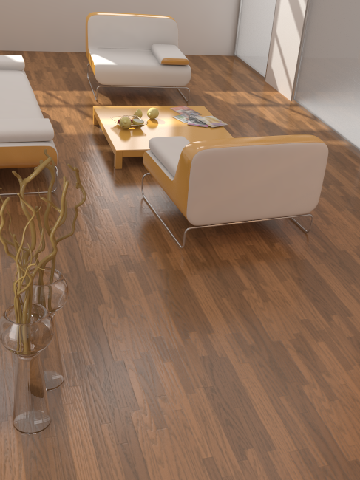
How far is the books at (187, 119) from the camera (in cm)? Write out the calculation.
Edges: (173, 117), (205, 123)
Physical size ~ 27.5 cm
Size in pixels = sqrt((205 - 173)**2 + (123 - 117)**2) = 33 px
Focal length ~ 660 px
Depth = focal length * physical size / size in pixels = 660 * 27.5 / 33 = 550.0 cm
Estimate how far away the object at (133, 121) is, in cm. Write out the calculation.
Edges: (114, 122), (146, 122)
Physical size ~ 25.6 cm
Size in pixels = 146 - 114 = 32 px
Depth = focal length * physical size / size in pixels = 660 * 25.6 / 32 = 528.0 cm
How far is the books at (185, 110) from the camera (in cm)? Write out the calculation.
Edges: (171, 109), (200, 113)
Physical size ~ 26.0 cm
Size in pixels = sqrt((200 - 171)**2 + (113 - 109)**2) = 29 px
Depth = focal length * physical size / size in pixels = 660 * 26.0 / 29 = 591.7 cm
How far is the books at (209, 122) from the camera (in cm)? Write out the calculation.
Edges: (195, 118), (226, 125)
Physical size ~ 27.0 cm
Size in pixels = sqrt((226 - 195)**2 + (125 - 118)**2) = 32 px
Depth = focal length * physical size / size in pixels = 660 * 27.0 / 32 = 556.9 cm
